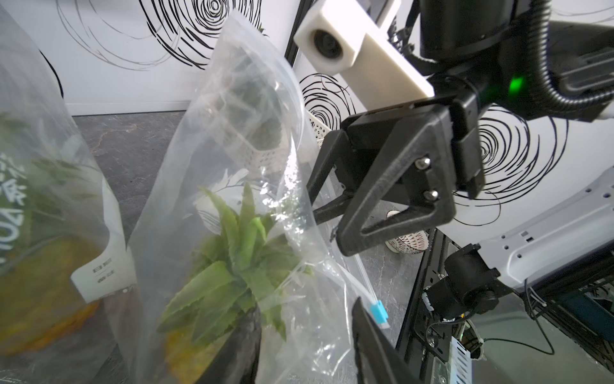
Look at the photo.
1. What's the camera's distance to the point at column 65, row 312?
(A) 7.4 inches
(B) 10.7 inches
(A)
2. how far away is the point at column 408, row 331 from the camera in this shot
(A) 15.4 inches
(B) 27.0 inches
(A)
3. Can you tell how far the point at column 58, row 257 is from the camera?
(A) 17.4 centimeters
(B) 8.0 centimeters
(A)
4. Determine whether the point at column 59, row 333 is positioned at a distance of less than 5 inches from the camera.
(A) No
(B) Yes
(A)
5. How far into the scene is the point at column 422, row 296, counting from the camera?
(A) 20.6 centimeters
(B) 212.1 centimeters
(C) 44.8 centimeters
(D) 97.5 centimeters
(C)
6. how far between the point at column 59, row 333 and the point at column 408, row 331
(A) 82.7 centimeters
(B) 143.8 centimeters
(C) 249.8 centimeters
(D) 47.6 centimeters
(D)
